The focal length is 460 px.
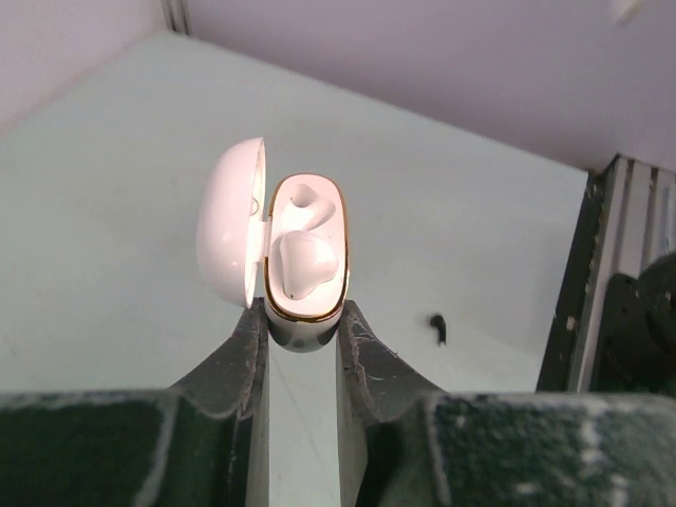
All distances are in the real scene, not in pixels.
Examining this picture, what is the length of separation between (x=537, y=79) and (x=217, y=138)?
0.43 meters

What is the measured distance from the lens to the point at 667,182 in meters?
0.60

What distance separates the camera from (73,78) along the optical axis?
654 mm

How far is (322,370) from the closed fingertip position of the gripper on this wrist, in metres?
0.28

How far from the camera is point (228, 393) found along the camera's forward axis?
7.5cm

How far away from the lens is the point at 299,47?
2.366ft

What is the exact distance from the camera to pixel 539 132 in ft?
2.15

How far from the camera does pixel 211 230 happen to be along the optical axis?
0.11 metres

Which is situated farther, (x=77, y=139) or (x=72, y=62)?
(x=72, y=62)

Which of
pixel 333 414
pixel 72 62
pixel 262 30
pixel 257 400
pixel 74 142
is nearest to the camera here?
pixel 257 400

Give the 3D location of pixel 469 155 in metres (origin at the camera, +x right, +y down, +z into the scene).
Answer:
(0.173, -0.129, 0.609)

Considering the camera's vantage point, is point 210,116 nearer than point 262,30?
Yes

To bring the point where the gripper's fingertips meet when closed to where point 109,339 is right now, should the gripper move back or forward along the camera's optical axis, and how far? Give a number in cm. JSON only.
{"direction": "forward", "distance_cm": 26.5}

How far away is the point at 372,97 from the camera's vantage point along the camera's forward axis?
2.392 ft

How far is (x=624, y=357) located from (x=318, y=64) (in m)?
0.58

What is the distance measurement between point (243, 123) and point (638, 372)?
20.89 inches

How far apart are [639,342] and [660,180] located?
1.034 feet

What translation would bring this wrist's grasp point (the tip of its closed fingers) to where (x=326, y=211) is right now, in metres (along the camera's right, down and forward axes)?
(0.006, -0.030, -0.018)

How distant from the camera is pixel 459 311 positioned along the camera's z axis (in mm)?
463

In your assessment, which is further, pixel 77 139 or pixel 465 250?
pixel 77 139

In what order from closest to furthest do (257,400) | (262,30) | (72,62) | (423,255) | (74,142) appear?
(257,400) < (423,255) < (74,142) < (72,62) < (262,30)

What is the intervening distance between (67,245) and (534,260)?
0.51 m

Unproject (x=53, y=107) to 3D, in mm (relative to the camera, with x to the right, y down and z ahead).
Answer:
(-401, -206, 616)

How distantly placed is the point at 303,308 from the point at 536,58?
0.60m

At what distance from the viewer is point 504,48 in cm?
59.4

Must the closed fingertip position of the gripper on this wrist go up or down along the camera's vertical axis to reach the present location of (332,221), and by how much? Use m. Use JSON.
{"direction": "up", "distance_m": 0.027}

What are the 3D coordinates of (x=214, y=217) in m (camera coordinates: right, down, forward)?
(-0.031, -0.009, 0.111)
